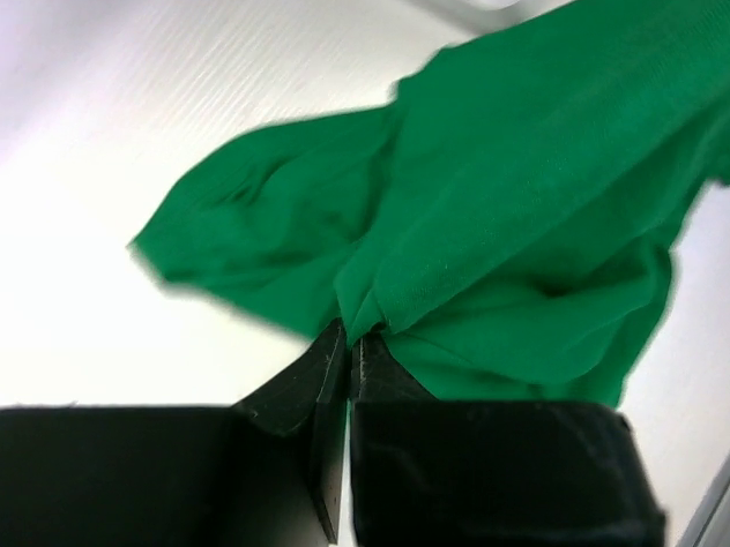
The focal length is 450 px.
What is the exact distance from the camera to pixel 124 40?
0.257m

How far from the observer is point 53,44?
25.4 centimetres

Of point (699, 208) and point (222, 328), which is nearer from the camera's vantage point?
point (222, 328)

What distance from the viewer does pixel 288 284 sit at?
9.09 inches

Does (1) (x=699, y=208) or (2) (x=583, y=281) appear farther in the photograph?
(1) (x=699, y=208)

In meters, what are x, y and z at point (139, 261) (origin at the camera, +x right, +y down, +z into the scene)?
(-0.124, -0.007, 0.248)

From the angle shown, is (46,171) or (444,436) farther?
(46,171)

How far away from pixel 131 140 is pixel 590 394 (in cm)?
27.5

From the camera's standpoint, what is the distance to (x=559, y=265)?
0.604ft

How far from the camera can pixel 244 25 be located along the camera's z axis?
262 millimetres

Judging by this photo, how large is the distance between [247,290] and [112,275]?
0.078m

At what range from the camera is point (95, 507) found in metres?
0.030

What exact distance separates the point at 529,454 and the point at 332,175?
214 millimetres

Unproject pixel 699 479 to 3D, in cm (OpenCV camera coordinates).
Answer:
(19.8, 12.2, 26.1)

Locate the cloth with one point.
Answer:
(515,204)

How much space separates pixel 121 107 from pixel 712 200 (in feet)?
1.163

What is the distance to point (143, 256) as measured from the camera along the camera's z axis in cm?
24.8

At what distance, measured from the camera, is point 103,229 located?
0.814 ft
